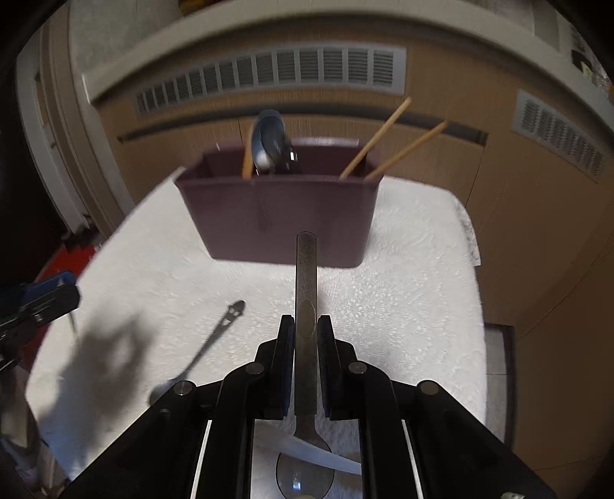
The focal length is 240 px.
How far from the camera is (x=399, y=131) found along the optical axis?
317 millimetres

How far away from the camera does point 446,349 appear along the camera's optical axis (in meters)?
0.178

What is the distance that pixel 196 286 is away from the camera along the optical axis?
24.1 cm

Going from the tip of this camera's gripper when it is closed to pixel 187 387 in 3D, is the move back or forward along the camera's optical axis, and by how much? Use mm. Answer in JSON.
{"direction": "back", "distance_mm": 63}

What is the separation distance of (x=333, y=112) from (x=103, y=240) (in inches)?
35.95

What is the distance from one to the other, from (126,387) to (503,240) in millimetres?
666

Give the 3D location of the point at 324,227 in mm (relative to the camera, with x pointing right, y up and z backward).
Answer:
(17, 29, -208)

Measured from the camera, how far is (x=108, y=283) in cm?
24.7

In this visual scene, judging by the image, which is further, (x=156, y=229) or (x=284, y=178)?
(x=156, y=229)

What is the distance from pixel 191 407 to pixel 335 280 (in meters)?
0.194

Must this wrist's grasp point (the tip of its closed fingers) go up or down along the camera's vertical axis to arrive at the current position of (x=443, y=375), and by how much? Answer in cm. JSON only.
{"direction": "down", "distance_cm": 6.3}

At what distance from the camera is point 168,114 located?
0.387m

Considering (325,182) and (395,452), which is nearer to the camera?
(395,452)

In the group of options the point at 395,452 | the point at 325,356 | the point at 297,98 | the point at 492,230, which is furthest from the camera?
the point at 492,230

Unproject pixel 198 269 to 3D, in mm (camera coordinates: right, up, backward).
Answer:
(-125, -10, -257)

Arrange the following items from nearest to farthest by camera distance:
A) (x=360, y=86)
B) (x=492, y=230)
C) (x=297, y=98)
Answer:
(x=360, y=86) → (x=297, y=98) → (x=492, y=230)

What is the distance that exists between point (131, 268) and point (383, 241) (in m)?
0.336

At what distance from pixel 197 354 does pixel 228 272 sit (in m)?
0.097

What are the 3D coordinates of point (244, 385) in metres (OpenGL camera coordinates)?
(-0.020, -0.042, -0.070)

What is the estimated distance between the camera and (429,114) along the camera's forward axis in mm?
277

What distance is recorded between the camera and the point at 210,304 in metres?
0.224

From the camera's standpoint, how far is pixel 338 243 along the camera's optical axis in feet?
0.725

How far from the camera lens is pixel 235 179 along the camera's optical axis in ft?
0.592

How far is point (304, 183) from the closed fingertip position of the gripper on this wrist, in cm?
10.6

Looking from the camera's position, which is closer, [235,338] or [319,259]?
[235,338]

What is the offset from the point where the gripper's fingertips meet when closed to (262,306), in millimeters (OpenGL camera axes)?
(-43, -7, -93)
